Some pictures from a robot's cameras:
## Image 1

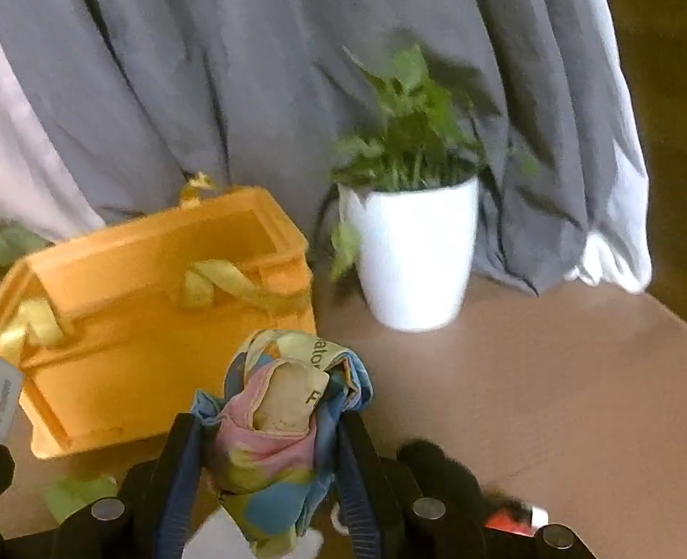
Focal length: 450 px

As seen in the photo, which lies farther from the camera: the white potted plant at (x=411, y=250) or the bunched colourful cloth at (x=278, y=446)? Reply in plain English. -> The white potted plant is the farther one.
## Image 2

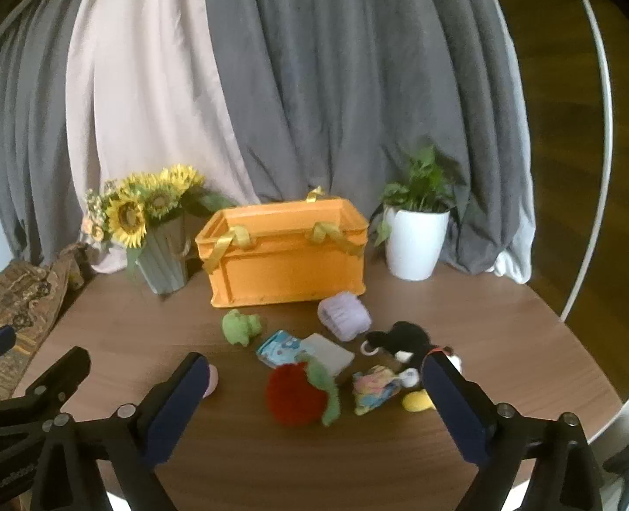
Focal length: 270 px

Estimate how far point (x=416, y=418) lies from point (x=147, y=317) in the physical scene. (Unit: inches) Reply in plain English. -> I'd say 19.7in.
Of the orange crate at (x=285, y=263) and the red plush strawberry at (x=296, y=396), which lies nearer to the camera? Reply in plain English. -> Closer: the red plush strawberry
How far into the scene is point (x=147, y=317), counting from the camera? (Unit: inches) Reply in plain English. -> That's 17.8in.
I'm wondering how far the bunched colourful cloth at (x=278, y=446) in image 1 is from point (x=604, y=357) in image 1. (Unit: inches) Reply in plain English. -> Best guess: 15.6in.
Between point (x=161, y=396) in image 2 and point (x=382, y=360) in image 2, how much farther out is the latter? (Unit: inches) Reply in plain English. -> That's about 11.1in.
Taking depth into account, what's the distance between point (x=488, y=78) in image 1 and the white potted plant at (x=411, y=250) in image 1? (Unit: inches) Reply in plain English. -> Straight line: 8.4in.
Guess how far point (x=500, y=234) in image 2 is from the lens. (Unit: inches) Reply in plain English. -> 18.9in or so.
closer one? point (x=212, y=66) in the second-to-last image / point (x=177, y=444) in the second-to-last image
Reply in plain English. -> Going with point (x=177, y=444) in the second-to-last image.
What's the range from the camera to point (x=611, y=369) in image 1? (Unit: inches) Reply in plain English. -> About 14.5in from the camera.
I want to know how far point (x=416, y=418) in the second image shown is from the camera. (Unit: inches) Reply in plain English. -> The depth is 10.3in.
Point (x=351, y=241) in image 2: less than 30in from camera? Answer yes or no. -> Yes.
